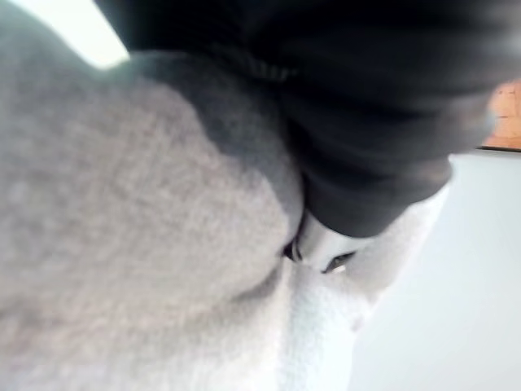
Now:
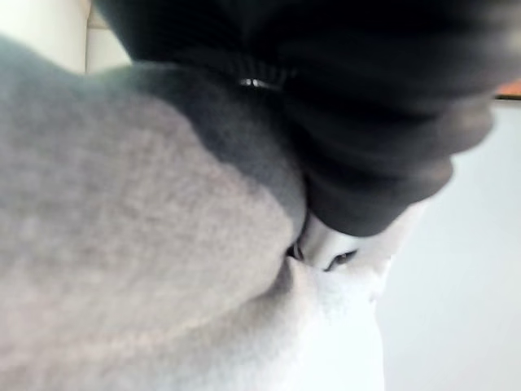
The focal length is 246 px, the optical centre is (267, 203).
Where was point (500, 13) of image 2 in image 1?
on the gripper
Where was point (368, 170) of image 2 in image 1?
on the gripper
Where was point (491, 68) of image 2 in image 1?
on the gripper
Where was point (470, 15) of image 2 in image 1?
on the gripper
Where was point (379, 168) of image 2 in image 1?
on the gripper
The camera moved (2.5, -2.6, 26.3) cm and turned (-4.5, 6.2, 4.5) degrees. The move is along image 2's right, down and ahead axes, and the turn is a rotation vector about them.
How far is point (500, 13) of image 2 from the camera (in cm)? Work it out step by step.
In image 1: it moves with the camera, so can't triangulate
Depth ~ 4.0 cm
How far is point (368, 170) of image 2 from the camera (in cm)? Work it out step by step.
In image 1: it moves with the camera, so can't triangulate
Depth ~ 6.3 cm
